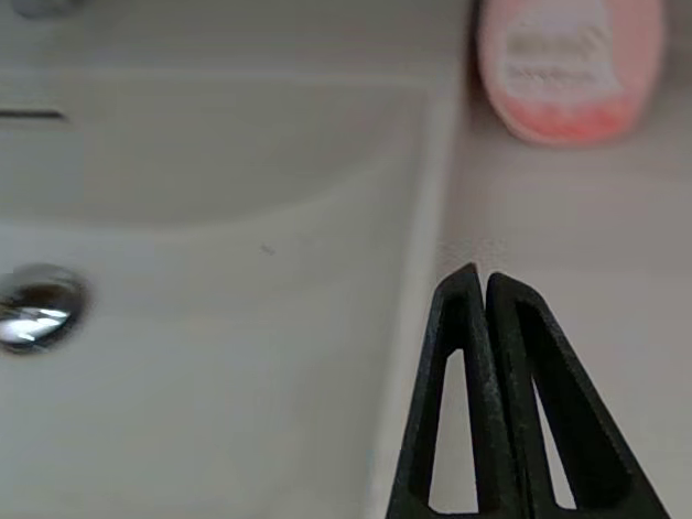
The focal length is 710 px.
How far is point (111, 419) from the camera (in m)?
0.450
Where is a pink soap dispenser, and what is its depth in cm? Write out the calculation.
Position in the image: (571, 38)
Edges: (478, 33), (663, 33)
Size in pixels = 663 − 478 = 185 px
Actual size ≈ 10.5 cm
Depth = focal length × actual size ÷ size in pixels = 710 × 10.5 ÷ 185 = 40.3 cm
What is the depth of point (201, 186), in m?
0.495
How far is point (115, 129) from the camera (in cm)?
47.6
